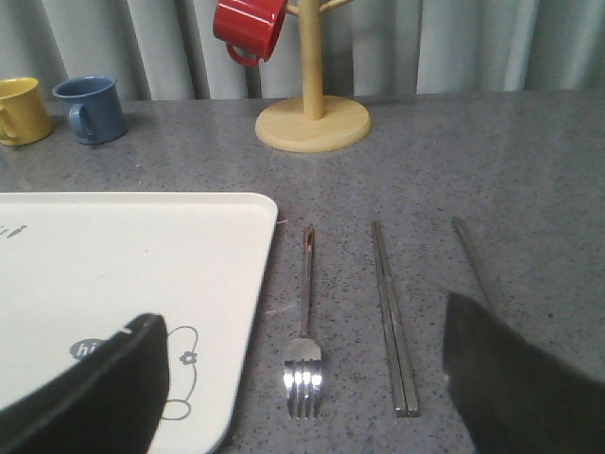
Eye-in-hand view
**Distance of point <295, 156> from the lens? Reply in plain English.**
Point <295, 156> is at a depth of 539 millimetres.

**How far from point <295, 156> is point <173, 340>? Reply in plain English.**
The vector from point <173, 340> to point <295, 156> has a length of 275 millimetres.

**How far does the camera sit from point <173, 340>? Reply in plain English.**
Point <173, 340> has a depth from the camera of 330 millimetres.

